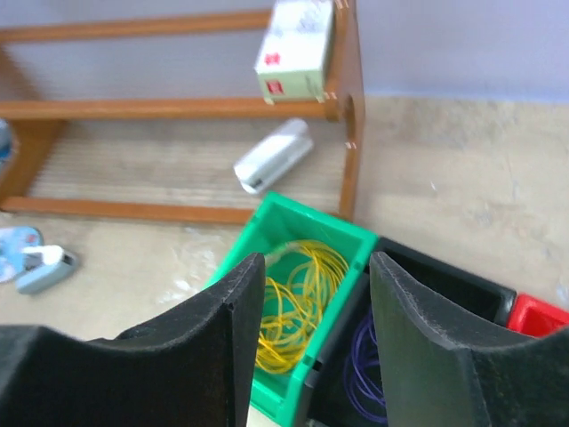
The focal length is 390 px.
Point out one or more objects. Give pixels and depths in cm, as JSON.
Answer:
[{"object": "green bin", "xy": [310, 214], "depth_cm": 36.9}, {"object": "black bin", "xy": [452, 277], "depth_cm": 30.9}]

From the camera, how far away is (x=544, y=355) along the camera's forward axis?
37 mm

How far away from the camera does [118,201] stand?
54.6 centimetres

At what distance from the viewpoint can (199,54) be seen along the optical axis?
45.4cm

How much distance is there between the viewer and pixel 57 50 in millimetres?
486

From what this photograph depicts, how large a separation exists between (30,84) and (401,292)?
534mm

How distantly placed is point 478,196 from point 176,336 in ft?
1.401

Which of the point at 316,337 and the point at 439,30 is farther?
the point at 439,30

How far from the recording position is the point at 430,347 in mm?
65

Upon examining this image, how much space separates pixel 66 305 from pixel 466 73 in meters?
0.569

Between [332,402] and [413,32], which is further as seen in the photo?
[413,32]

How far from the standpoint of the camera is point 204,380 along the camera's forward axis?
73mm

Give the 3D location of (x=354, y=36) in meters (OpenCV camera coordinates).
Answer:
(0.069, -0.174, 0.378)

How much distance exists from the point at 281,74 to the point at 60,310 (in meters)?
0.385

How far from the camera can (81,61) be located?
18.69 inches

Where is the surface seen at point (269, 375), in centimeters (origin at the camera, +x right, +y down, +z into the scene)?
(-1.3, 15.3, 36.4)

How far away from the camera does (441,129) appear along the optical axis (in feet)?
1.572
